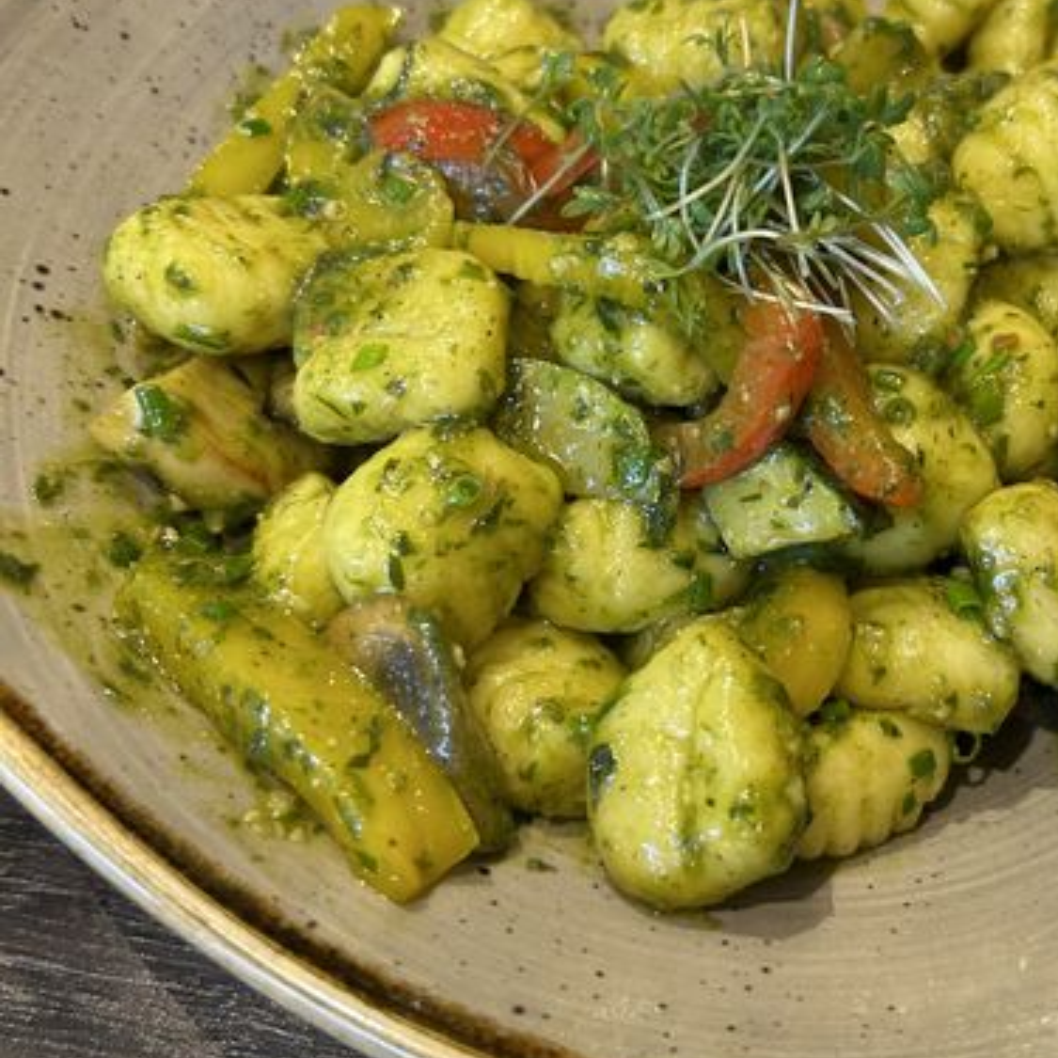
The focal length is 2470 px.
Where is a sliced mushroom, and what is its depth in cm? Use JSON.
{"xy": [424, 698], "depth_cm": 33.4}
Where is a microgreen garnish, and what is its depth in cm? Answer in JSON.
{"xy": [763, 181], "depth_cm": 36.2}
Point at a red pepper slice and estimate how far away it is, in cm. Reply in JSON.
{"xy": [486, 156], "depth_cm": 37.5}
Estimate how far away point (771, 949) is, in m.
0.330
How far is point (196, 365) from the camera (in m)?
0.367
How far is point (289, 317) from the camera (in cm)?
36.6
